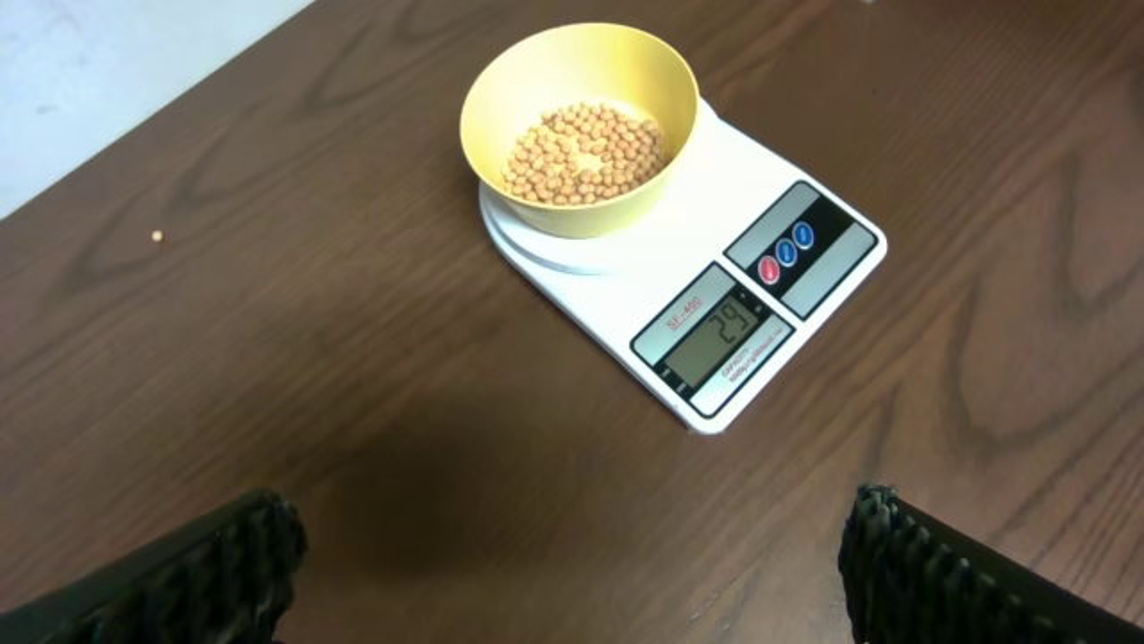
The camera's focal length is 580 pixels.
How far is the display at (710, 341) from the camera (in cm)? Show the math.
Real span ~ 4.9 cm
Edges: (678, 374), (744, 308)
Span in pixels = sqrt((744 - 678)**2 + (374 - 308)**2) = 93 px
Depth = focal length * real span / span in pixels = 580 * 4.9 / 93 = 30.6 cm
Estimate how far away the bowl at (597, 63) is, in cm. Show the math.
Real span ~ 11.2 cm
Edges: (481, 75), (671, 170)
Span in pixels = sqrt((671 - 481)**2 + (170 - 75)**2) = 212 px
Depth = focal length * real span / span in pixels = 580 * 11.2 / 212 = 30.6 cm
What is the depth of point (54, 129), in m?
0.407
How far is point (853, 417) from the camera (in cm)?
28.6
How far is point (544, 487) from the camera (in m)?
0.288
